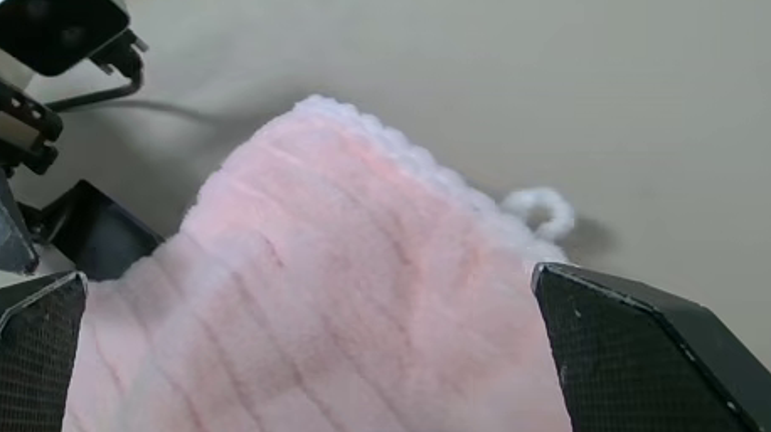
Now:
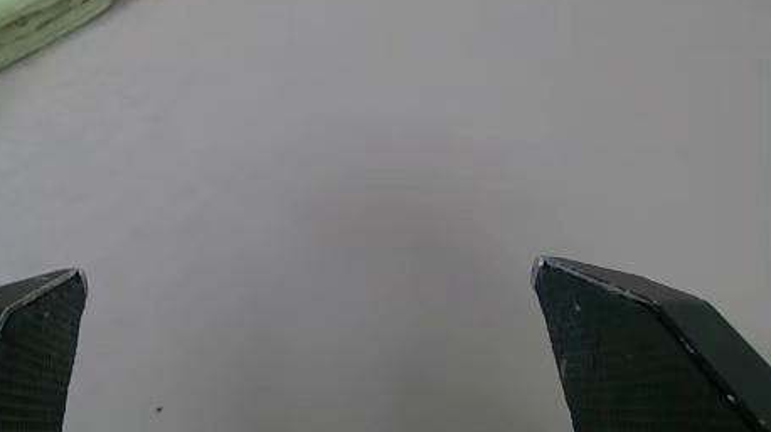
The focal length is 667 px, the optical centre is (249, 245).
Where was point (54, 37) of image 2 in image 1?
out of view
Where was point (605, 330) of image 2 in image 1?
on the gripper
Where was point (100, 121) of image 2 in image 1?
[291, 13]
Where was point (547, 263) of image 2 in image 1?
on the gripper
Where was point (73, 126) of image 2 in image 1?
[262, 16]
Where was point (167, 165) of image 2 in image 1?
[365, 58]
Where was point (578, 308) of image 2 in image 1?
on the gripper
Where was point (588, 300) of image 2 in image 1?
on the gripper
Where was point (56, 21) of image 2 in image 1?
out of view
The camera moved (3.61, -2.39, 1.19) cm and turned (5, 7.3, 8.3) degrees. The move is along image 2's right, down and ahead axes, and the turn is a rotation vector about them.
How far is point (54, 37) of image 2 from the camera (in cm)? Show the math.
Match in image 1: out of view, so can't triangulate
Depth ≈ 42.2 cm
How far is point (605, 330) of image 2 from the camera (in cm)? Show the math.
Match in image 1: it moves with the camera, so can't triangulate
Depth ≈ 8.2 cm
